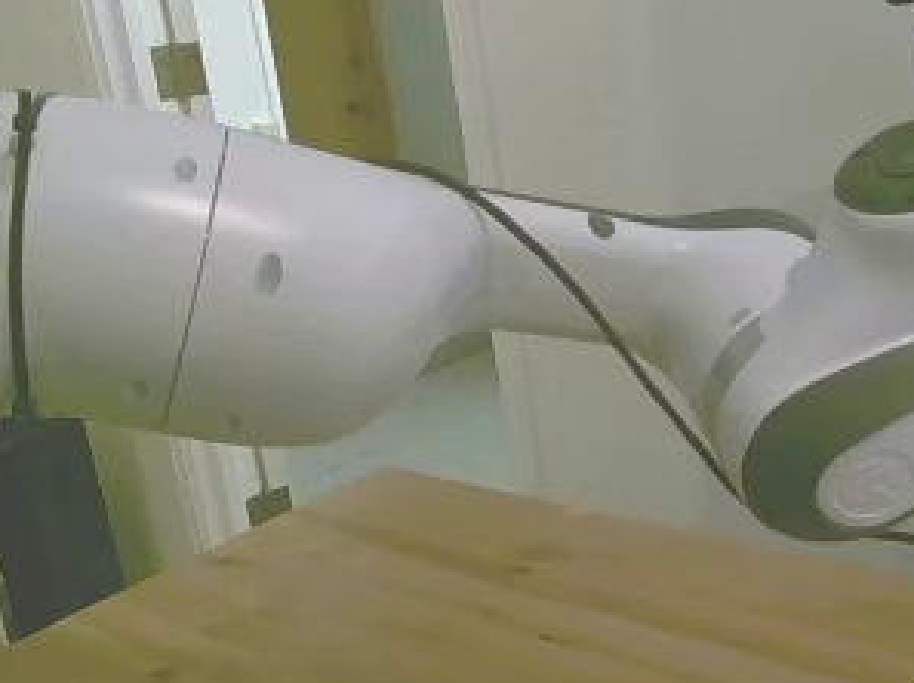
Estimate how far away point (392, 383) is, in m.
0.42
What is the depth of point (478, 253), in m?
0.49
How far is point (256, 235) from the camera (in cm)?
37.7
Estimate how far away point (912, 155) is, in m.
0.46
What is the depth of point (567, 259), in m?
0.53
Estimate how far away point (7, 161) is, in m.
0.36
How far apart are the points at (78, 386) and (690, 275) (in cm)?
27.4
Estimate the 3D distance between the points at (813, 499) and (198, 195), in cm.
25.3
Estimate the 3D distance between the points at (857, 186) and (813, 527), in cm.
13.5
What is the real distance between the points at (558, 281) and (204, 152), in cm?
18.7
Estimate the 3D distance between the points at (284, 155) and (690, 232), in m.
0.23
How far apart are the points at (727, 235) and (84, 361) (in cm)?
29.8
